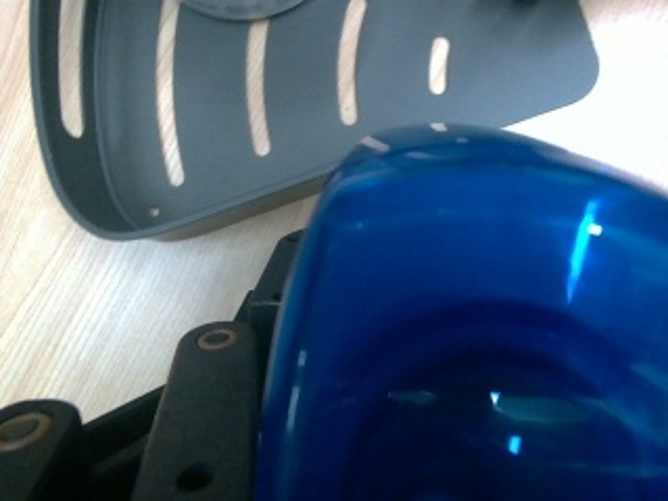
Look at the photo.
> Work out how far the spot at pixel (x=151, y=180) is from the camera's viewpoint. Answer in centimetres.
Approximately 20.3 cm.
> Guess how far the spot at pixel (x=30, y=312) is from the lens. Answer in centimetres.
The camera is 21.0 cm from the spot at pixel (x=30, y=312).
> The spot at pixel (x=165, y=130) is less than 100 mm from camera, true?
No.
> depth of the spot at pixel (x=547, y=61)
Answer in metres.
0.191 m.
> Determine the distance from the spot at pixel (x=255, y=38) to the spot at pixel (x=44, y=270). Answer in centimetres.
Around 14.0 cm, point to point.
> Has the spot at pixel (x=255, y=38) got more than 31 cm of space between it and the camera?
No.
